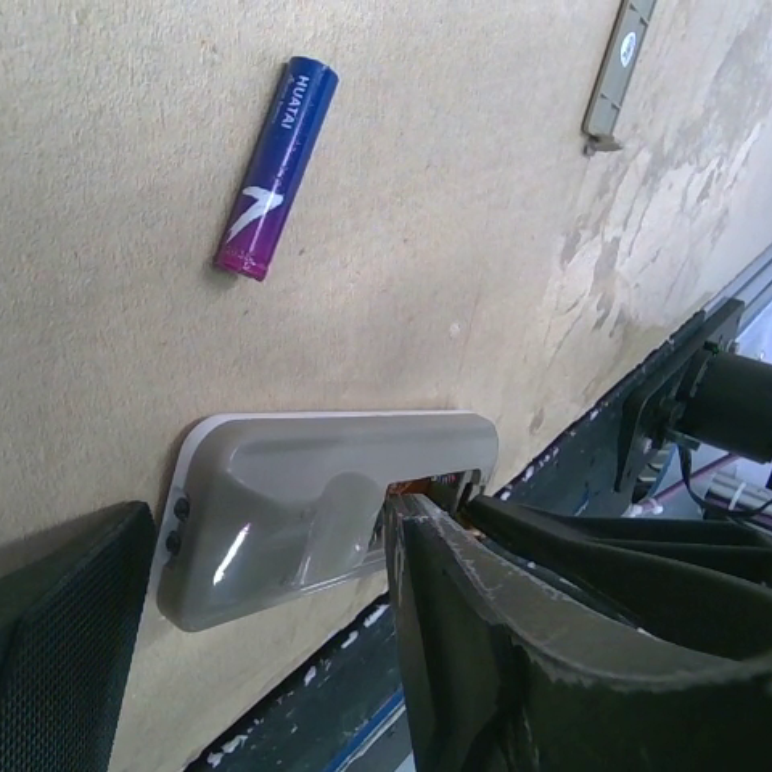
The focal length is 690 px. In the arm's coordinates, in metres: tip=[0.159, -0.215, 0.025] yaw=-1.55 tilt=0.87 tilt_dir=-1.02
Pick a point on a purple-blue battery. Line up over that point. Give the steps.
Purple-blue battery: pixel (285, 143)
Where the gripper would land: (262, 497)
Offset right in the image ≈ 0.013 m
Offset up in the image ≈ 0.072 m
Image right, in the arm's axes = (cos(yaw), sin(yaw)) = (cos(-1.55), sin(-1.55)) = (0.021, -1.000)
Image up, in the arm's axes = (-sin(yaw), cos(yaw)) = (1.000, 0.021)
Move = offset right · image right + offset up · image up = 0.013 · (0.021, -1.000) + 0.072 · (1.000, 0.021) = (0.072, -0.011) m
New position = tip + move = (0.159, -0.215) + (0.072, -0.011) = (0.231, -0.226) m
Distance to move = √(0.072² + (-0.011)²) = 0.073 m
Lined up already (within 0.02 m)? 0.073 ≥ 0.02, so no
